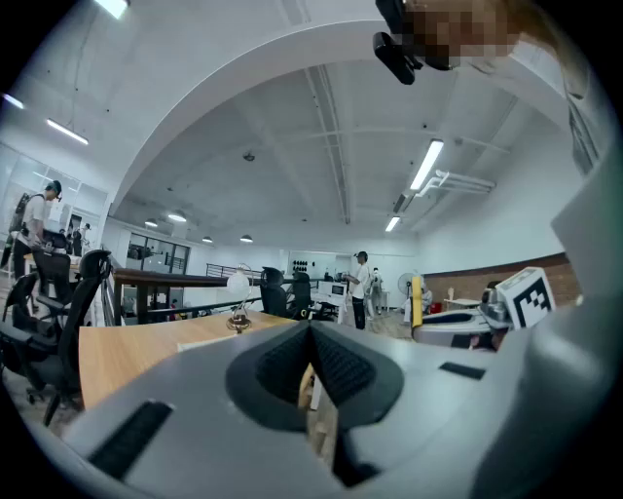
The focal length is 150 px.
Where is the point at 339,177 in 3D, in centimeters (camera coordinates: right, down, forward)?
(67.9, -168.5, 323.9)

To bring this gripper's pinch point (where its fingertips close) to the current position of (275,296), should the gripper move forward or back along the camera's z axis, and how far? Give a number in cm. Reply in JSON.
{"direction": "forward", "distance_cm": 108.8}

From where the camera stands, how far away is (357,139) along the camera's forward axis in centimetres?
217.0

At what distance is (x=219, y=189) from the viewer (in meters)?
3.926

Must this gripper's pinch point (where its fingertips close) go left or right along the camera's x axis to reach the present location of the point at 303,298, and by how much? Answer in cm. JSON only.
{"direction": "left", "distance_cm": 12.4}

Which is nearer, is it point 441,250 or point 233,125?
point 233,125

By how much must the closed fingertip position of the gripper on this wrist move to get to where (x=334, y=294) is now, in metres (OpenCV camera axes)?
(0.439, 0.803, 2.550)

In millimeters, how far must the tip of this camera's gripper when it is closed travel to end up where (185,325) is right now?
958

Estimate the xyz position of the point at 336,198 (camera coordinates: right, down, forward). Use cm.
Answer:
(76.9, -151.4, 420.6)

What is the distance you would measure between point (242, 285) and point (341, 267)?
5.029m

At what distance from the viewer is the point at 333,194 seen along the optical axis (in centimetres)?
402.7

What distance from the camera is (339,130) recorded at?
1976mm

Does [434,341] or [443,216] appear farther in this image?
[443,216]

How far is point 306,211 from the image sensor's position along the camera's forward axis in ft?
16.969

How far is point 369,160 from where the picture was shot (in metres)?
2.610

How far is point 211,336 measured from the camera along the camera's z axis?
59.9 cm

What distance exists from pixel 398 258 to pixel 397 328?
2902 millimetres

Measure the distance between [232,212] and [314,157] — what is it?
4.077 metres

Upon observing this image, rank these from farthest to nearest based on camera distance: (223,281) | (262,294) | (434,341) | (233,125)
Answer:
1. (233,125)
2. (262,294)
3. (223,281)
4. (434,341)

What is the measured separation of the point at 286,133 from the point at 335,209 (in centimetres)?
298.3

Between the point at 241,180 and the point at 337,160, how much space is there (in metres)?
2.550

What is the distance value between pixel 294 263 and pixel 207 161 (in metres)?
4.556

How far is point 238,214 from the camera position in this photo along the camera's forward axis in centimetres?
547.3

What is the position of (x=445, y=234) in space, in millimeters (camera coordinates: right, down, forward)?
(4057, -443, 3500)

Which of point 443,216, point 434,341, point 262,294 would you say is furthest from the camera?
point 443,216

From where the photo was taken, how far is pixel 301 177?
136.33 inches
